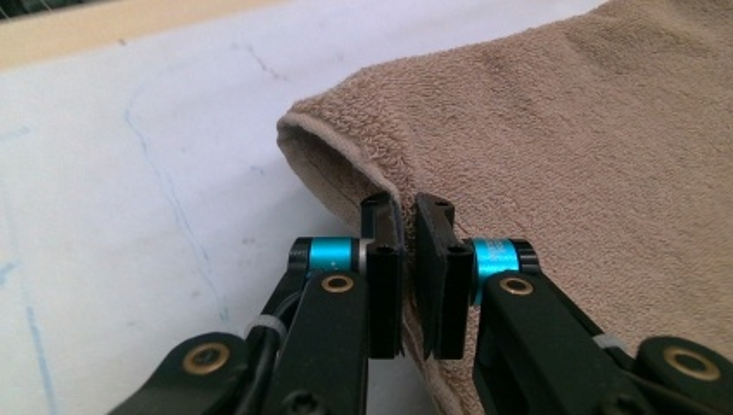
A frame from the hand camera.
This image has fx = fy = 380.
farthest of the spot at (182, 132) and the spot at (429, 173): spot at (182, 132)
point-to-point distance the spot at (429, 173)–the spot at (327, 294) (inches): 2.9
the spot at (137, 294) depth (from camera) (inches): 5.1
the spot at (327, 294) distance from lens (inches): 2.7
